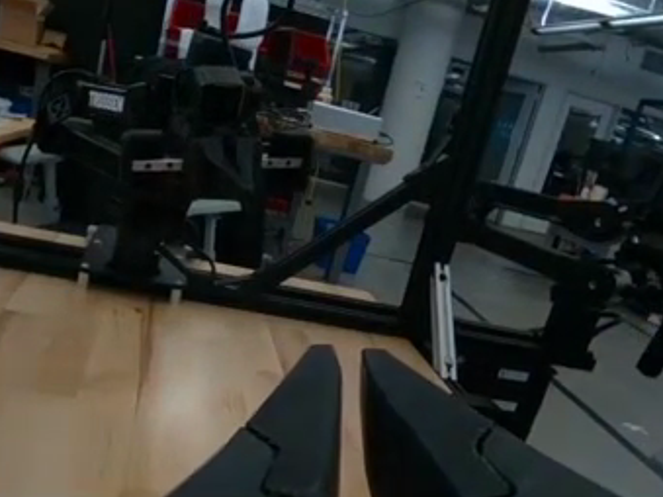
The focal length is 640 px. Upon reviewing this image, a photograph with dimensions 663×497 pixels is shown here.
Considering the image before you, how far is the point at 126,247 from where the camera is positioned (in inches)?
28.66

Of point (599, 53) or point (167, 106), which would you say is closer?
point (167, 106)

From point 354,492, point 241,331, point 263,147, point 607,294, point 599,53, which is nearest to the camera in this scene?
point 354,492

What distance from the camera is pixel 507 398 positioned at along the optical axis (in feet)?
2.895

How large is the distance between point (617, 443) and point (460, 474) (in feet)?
10.259

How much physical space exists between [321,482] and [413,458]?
1.6 cm

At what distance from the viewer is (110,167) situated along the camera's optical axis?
754 mm

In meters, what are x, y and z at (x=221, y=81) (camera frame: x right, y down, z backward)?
(-0.104, -0.157, -0.598)

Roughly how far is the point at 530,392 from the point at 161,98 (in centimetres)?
62.7

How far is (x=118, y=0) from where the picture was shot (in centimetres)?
401.6

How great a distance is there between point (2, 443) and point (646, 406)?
3.478 meters

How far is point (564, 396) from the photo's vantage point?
3175 mm

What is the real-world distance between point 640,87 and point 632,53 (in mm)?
264

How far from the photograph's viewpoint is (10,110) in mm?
2297

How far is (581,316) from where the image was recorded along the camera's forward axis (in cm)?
89.7

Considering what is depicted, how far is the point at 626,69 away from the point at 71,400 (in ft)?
18.011

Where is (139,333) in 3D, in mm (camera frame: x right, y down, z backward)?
(-195, 86, -628)

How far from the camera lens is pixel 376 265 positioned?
143.15 inches

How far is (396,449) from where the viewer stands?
0.082 metres

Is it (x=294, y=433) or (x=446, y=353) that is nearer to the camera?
(x=294, y=433)

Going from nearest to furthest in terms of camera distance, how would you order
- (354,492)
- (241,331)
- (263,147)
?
1. (354,492)
2. (263,147)
3. (241,331)

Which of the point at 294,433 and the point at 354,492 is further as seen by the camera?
the point at 354,492

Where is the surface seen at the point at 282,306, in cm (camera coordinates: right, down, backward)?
(-6.5, 7.6, -82.2)
